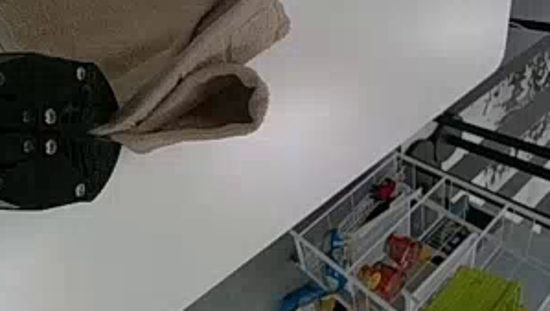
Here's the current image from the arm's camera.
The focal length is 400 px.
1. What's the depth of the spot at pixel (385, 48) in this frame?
0.536 meters from the camera.
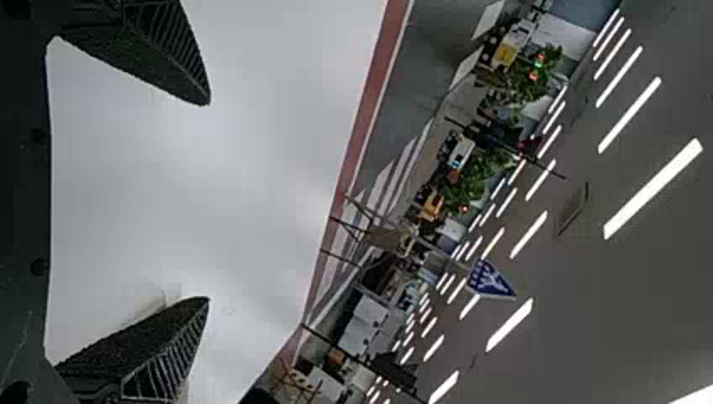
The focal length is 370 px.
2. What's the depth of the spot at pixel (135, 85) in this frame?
0.230 meters from the camera.
